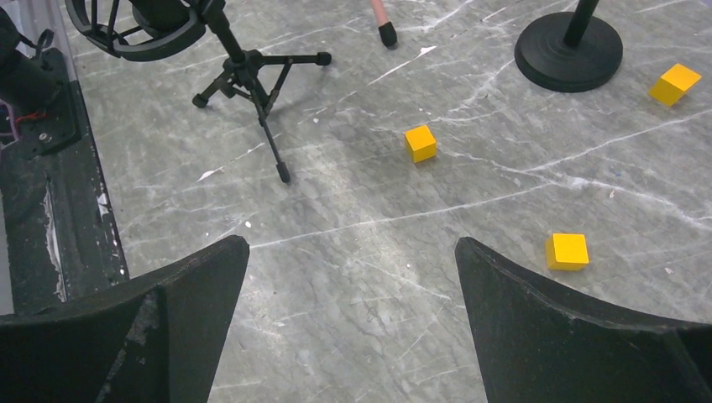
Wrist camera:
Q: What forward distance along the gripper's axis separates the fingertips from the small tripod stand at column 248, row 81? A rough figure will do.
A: 25 cm.
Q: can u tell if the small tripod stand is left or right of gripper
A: Left.
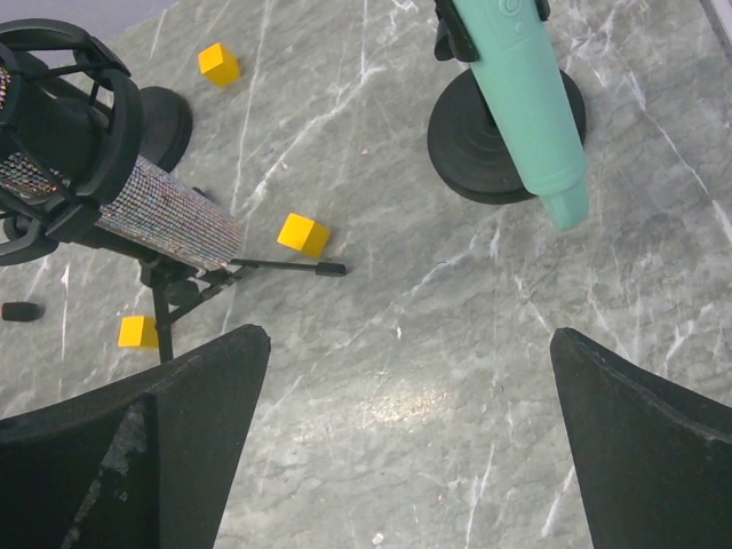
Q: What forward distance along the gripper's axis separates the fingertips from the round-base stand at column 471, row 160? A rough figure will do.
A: 21 cm.
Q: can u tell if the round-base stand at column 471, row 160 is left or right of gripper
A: Right.
